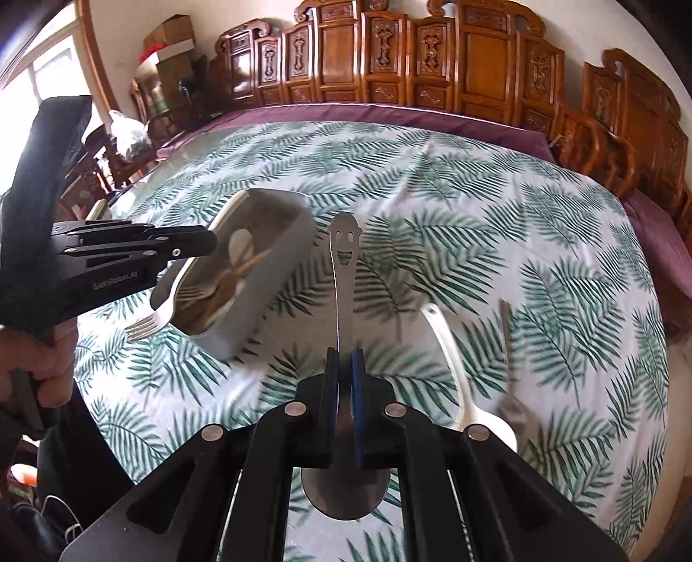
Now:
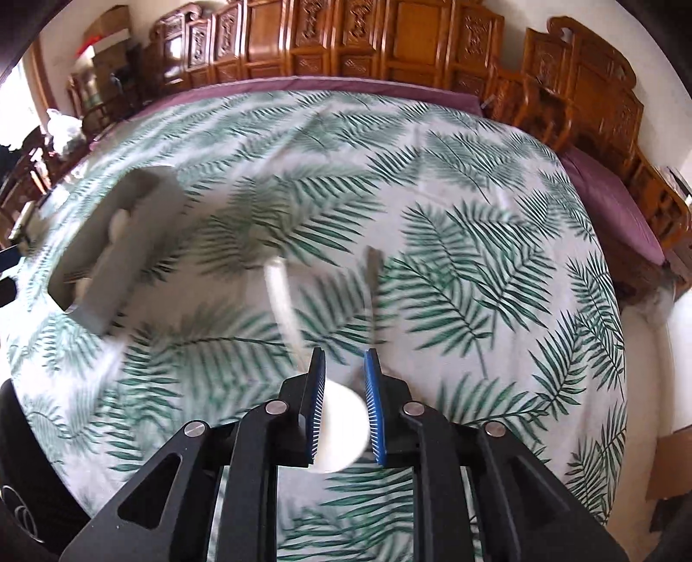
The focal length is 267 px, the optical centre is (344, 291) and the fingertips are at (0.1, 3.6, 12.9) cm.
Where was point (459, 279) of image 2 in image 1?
[563, 329]
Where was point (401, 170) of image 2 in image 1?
[511, 225]
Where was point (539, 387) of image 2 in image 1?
[611, 416]
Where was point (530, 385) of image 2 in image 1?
[605, 414]
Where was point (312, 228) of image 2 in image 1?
[453, 277]
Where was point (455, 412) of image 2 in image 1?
[558, 434]
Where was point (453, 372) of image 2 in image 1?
[559, 404]
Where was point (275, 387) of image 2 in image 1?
[436, 416]
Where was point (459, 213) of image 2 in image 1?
[559, 270]
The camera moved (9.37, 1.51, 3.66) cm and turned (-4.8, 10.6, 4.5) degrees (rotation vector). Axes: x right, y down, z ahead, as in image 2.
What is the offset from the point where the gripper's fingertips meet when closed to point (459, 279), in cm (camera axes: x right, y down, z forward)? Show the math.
In image 1: (563, 329)
Lens distortion: too large to triangulate
Depth by eye ≈ 22.1 cm
Right of the camera ≈ 10.3 cm
Down from the camera ≈ -1.1 cm
Offset = (right, down, depth) - fingertips = (10.3, -1.1, 22.1) - (0.1, 3.6, 12.9) = (10.2, -4.7, 9.2) cm
Would closing now pinch that exact spot? no
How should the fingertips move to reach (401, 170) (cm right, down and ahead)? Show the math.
In image 1: (511, 225)
Lens distortion: too large to triangulate
Depth by eye ≈ 30.0 cm
Right of the camera ≈ 7.0 cm
Down from the camera ≈ -15.0 cm
Offset = (right, down, depth) - fingertips = (7.0, -15.0, 30.0) - (0.1, 3.6, 12.9) = (6.9, -18.6, 17.1) cm
Would closing now pinch that exact spot? no
